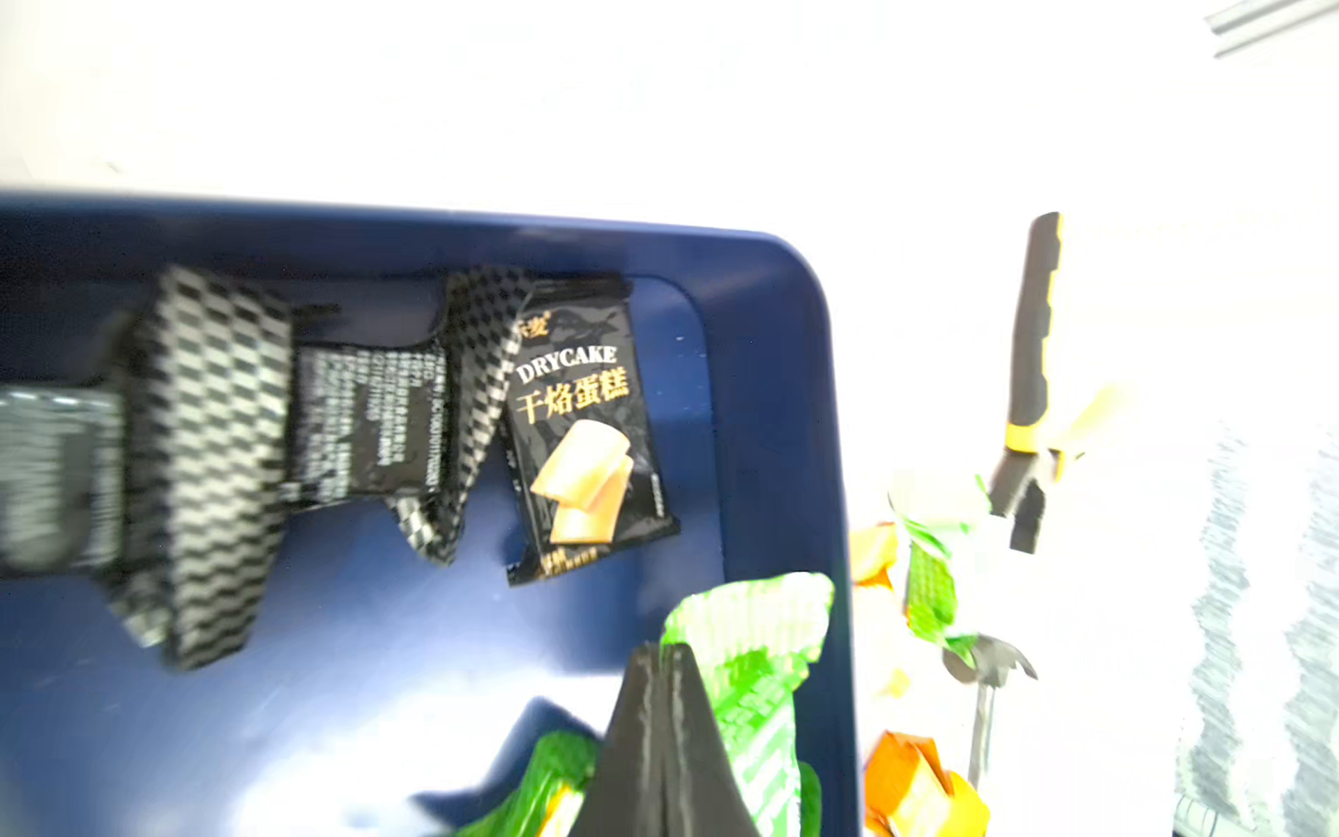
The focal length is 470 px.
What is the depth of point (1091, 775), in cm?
33.7
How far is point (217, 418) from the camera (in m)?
0.082
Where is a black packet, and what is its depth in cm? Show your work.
Position in the image: (574, 379)
Endpoints: (537, 281), (595, 561)
Apparent span = √((595 - 537)² + (561 - 281)²) = 286 px
True span ≈ 7.0 cm
Distance = focal length × true span / apparent span = 470 × 7.0 / 286 = 11.5 cm
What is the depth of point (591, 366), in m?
0.124
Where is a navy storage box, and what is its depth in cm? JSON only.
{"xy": [383, 704], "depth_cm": 11.8}
